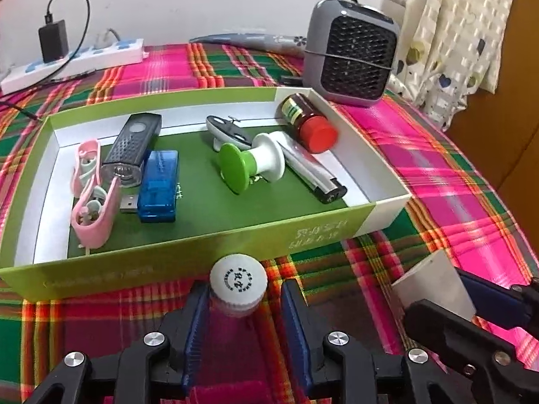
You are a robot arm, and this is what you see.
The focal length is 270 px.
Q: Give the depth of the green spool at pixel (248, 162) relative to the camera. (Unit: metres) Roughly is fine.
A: Around 0.16 metres
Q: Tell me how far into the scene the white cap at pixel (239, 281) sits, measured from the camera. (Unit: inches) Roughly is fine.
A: Around 5 inches
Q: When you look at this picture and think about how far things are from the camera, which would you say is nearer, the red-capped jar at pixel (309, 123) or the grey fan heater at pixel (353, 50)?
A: The red-capped jar
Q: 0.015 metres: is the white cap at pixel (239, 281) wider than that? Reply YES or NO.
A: YES
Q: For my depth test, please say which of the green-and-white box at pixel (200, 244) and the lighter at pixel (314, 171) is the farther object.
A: The lighter
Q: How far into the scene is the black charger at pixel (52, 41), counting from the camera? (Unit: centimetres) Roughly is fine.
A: Around 27 centimetres
